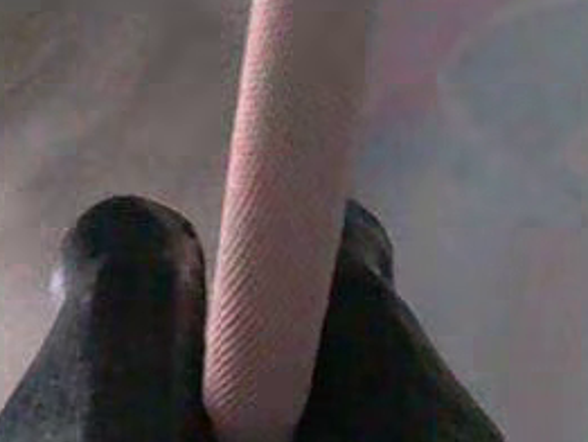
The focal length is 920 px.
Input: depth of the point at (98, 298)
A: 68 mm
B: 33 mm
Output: A
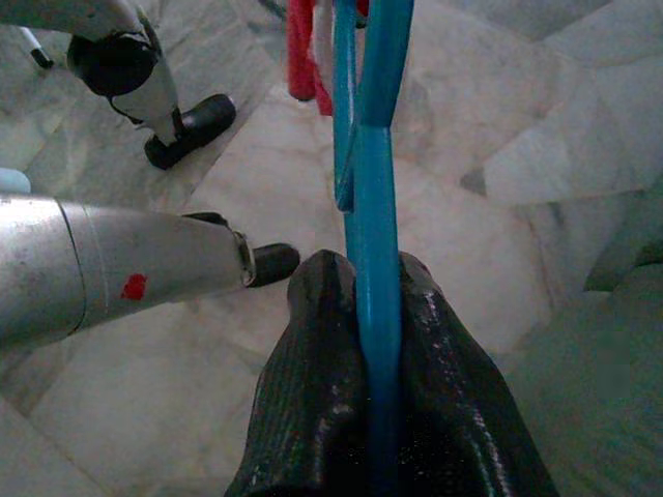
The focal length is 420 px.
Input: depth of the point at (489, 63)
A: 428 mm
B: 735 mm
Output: B
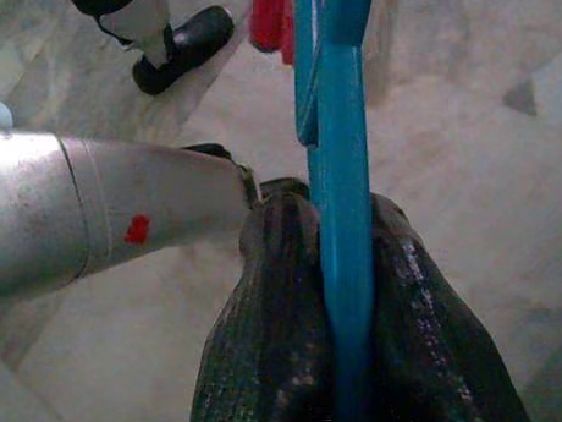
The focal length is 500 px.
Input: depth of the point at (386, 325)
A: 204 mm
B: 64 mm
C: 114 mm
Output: B
